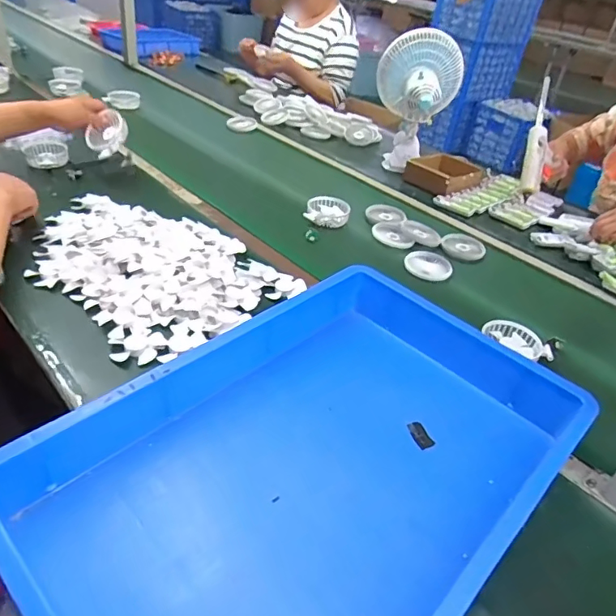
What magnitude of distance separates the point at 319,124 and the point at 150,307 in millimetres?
893

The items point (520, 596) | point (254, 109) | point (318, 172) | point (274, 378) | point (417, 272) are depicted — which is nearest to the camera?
point (520, 596)

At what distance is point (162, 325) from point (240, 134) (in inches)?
31.89

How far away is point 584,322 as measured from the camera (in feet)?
2.87

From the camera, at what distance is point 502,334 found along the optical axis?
0.78m

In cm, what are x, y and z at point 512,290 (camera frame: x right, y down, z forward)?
(38.5, -3.3, 94.5)

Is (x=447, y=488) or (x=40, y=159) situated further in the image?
(x=40, y=159)

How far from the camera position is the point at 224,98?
156.2cm

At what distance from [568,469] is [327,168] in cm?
84.6

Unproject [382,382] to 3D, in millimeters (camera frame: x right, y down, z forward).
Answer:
(100, 100, 667)

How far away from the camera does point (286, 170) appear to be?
47.26 inches

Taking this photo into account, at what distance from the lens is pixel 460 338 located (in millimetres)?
681

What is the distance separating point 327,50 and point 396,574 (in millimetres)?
1631

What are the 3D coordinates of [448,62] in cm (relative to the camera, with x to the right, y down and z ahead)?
(32.1, -56.1, 114.6)

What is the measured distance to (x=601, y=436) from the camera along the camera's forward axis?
665 mm

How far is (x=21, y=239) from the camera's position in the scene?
835 mm

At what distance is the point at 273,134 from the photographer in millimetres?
1353

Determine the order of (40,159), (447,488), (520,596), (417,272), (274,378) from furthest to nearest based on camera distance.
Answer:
(40,159), (417,272), (274,378), (447,488), (520,596)

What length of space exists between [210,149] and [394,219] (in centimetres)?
54.2

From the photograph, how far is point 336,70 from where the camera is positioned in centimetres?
167.7

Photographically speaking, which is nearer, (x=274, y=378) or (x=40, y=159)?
(x=274, y=378)

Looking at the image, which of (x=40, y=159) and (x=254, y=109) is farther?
(x=254, y=109)

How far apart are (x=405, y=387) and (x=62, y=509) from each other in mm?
417
